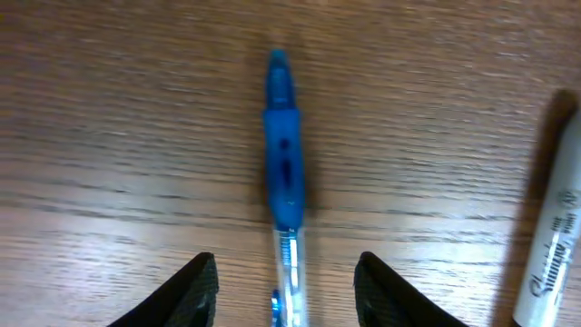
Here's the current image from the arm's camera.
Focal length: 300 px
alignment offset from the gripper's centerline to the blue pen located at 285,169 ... left: 0.001 metres / up: 0.030 metres
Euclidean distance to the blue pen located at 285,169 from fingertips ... 0.032 metres
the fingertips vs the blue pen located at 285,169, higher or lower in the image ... lower
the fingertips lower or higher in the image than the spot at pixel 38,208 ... lower
